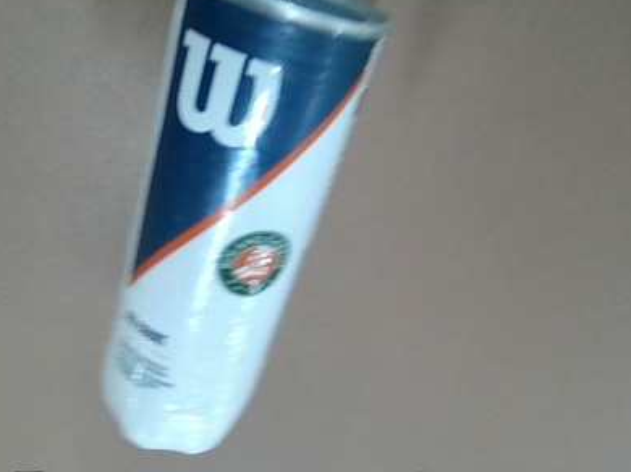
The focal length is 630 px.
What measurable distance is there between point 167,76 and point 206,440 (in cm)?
16.5

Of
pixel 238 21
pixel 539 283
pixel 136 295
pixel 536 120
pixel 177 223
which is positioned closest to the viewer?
pixel 238 21

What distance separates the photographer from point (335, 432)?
15.18 inches

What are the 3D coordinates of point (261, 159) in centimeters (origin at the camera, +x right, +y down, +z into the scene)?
(-1.9, -2.6, 21.2)

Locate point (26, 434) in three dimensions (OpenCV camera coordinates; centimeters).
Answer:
(-17.5, 12.0, 36.0)

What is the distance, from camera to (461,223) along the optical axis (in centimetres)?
32.0

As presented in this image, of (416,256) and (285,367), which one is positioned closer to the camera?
(416,256)

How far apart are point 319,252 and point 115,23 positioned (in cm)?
14.2

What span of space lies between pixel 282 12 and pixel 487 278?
20.0cm

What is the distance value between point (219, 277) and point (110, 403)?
10.1cm

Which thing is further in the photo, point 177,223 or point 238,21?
point 177,223

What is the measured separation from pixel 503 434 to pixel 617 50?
23.7cm

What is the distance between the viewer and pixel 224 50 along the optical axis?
196mm

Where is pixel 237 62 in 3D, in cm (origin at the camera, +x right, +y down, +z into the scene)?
(-2.5, -5.4, 19.7)

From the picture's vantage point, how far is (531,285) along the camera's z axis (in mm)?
344

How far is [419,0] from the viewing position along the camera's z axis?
26.4 cm

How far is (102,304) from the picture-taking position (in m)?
0.320

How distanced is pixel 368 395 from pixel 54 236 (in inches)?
7.84

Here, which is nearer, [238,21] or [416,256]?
[238,21]

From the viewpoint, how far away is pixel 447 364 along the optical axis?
36.6 centimetres

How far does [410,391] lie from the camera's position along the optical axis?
375 millimetres

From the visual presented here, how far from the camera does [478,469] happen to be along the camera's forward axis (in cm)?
41.7

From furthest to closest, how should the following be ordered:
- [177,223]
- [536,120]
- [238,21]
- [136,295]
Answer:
1. [536,120]
2. [136,295]
3. [177,223]
4. [238,21]
